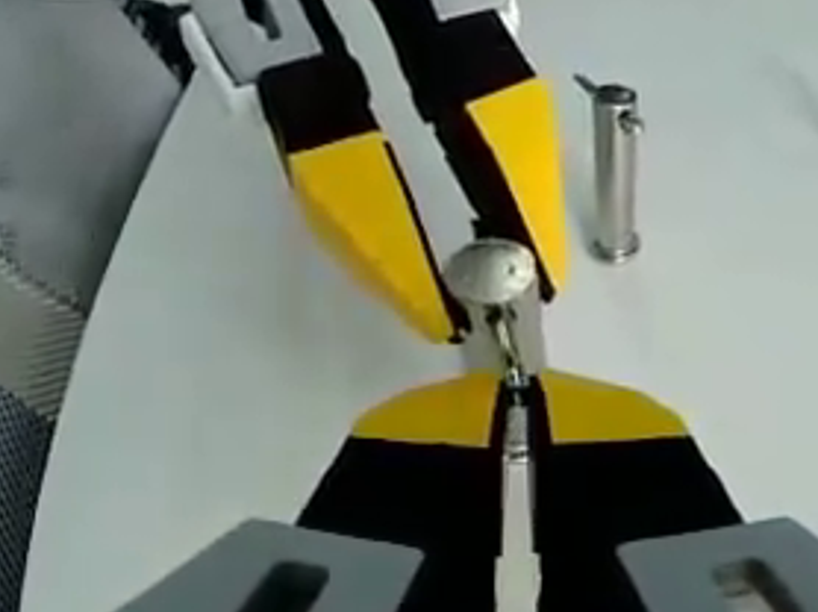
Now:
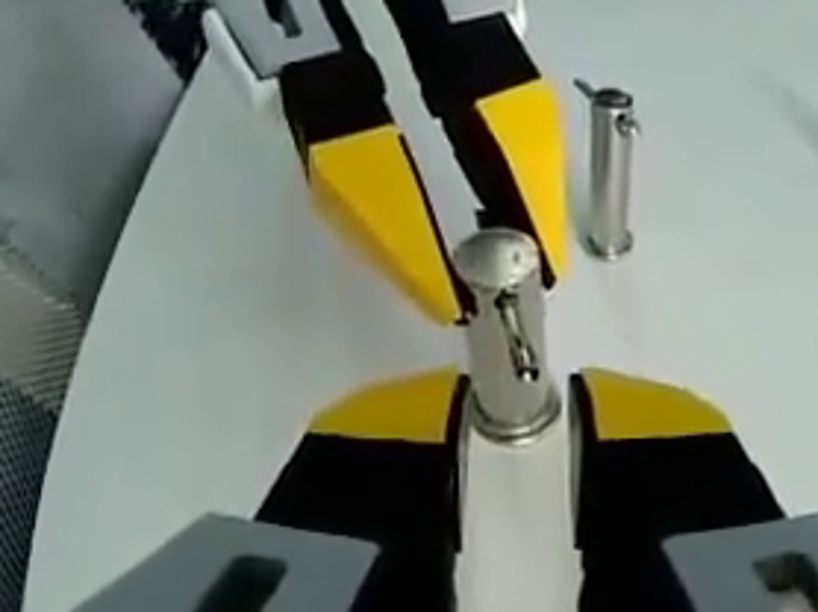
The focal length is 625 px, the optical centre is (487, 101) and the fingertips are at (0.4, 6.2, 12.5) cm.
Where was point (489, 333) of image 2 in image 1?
[483, 351]
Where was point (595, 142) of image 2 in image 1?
[598, 141]
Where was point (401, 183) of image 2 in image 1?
[387, 194]
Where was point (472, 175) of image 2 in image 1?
[466, 181]
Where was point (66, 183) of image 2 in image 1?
[65, 188]
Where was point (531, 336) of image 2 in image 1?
[524, 354]
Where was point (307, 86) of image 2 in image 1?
[287, 92]
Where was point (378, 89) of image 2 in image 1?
[361, 94]
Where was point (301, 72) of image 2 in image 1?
[281, 77]
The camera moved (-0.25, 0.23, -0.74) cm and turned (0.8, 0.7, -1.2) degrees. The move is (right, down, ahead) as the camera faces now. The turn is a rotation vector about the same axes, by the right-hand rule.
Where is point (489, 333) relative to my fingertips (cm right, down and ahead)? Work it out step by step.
In image 1: (483, 351)
Lens distortion: too large to triangulate
Depth by eye ≈ 13.2 cm
Right of the camera ≈ 0.0 cm
Down from the camera ≈ 5.2 cm
From the fingertips = (right, down, depth) - fingertips = (0.0, 5.2, 13.2) - (0.4, 6.2, 12.5) = (-0.4, -1.0, 0.7) cm
Between the fingers? maybe
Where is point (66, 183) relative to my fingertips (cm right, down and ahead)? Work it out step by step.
In image 1: (65, 188)
Lens distortion: too large to triangulate
Depth by eye ≈ 26.8 cm
Right of the camera ≈ -21.9 cm
Down from the camera ≈ 4.3 cm
From the fingertips = (right, down, depth) - fingertips = (-21.9, 4.3, 26.8) - (0.4, 6.2, 12.5) = (-22.3, -1.9, 14.3) cm
Between the fingers? no
